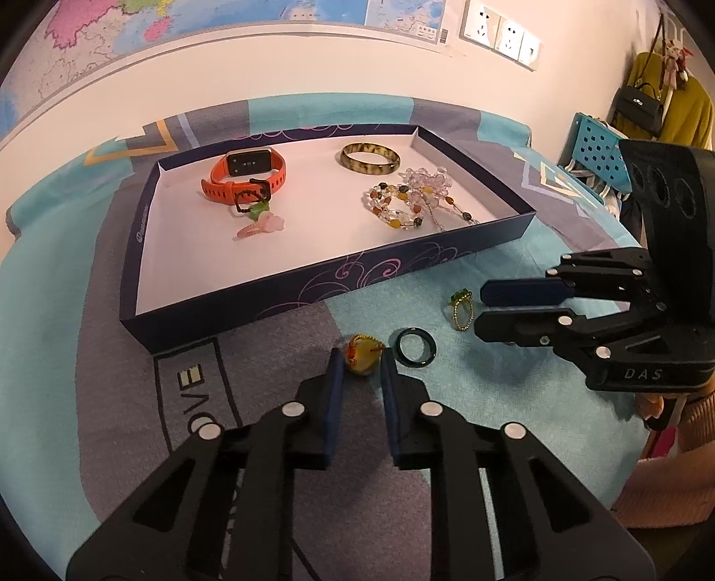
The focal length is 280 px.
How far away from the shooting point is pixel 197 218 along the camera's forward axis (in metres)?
0.179

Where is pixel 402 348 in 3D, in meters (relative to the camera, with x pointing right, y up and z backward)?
(0.022, -0.032, -0.139)

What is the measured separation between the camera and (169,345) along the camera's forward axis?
0.379 feet

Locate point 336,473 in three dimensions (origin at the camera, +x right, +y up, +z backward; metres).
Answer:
(-0.010, -0.078, -0.097)

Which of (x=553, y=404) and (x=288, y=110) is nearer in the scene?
(x=553, y=404)

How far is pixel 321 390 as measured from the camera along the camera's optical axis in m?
0.089

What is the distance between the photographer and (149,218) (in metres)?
0.163

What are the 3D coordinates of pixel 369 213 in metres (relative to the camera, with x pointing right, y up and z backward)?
(0.008, 0.057, -0.206)

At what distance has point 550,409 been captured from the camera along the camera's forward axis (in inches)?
4.79

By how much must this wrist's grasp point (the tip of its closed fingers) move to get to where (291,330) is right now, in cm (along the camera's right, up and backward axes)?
(-3.5, 1.3, -0.8)

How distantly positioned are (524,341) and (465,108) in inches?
19.14

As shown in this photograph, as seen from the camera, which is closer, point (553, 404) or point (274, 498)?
point (274, 498)

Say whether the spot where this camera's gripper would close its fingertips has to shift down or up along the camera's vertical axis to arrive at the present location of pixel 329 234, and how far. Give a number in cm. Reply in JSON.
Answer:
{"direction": "up", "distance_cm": 7.1}

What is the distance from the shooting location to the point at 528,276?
190 millimetres

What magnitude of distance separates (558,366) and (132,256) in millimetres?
273

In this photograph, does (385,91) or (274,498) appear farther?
(385,91)

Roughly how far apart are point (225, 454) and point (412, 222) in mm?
189

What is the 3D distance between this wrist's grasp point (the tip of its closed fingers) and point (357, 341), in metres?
0.010

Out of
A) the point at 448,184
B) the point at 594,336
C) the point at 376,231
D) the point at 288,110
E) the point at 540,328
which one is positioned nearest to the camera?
the point at 594,336

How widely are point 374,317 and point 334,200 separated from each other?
0.109 meters

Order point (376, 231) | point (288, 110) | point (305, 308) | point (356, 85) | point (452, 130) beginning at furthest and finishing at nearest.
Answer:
1. point (452, 130)
2. point (356, 85)
3. point (288, 110)
4. point (376, 231)
5. point (305, 308)

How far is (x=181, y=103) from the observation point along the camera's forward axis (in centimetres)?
23.5

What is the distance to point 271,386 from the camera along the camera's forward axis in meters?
0.118

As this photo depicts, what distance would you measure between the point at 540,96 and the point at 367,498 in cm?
81.2

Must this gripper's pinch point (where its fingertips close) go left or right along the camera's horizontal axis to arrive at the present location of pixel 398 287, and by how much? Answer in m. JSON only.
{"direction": "right", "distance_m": 0.024}

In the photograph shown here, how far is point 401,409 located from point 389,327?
2.69 inches

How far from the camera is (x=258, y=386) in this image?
11.7 cm
